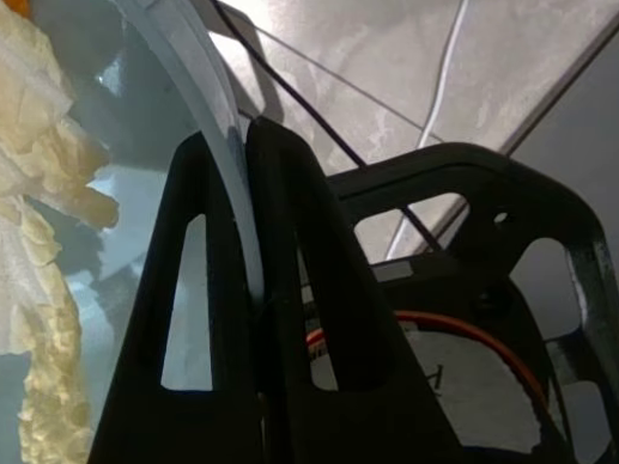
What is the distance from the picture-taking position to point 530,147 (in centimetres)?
103.2

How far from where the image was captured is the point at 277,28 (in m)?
0.95

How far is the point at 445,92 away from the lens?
1026mm

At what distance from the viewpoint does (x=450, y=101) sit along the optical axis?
1034 mm

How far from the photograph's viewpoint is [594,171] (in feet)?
2.96
